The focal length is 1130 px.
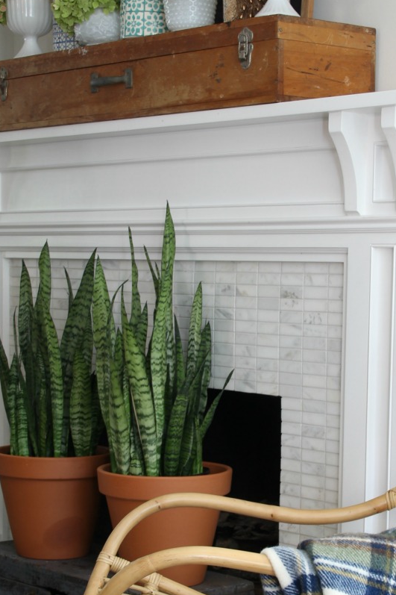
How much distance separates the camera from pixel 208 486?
8.45 feet

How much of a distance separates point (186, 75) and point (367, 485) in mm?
1057

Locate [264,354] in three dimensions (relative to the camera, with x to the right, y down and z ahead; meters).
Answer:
(0.16, 0.14, 2.74)

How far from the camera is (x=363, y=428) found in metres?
2.43

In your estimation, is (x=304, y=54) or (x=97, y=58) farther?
(x=97, y=58)

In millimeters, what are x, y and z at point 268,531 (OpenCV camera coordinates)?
(189, 634, 3025)

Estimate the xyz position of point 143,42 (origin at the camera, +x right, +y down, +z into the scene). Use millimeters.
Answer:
(-131, -622, 2851)

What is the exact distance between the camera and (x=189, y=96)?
2.73m

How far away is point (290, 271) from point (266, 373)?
10.3 inches

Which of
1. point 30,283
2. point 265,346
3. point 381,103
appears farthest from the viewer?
point 30,283

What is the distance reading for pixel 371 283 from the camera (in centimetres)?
241

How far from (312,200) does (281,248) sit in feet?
0.49

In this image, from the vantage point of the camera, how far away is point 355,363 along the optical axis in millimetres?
2459

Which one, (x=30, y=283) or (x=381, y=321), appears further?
(x=30, y=283)

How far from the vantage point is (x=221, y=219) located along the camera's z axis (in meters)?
2.75

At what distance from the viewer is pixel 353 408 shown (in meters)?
2.46

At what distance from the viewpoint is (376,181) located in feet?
7.89

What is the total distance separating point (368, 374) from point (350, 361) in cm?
6

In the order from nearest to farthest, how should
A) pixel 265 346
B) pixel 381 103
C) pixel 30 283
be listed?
pixel 381 103
pixel 265 346
pixel 30 283

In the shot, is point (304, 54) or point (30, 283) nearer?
point (304, 54)

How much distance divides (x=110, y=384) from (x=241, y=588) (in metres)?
0.59

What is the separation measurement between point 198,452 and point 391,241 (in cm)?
72

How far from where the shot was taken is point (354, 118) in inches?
94.2
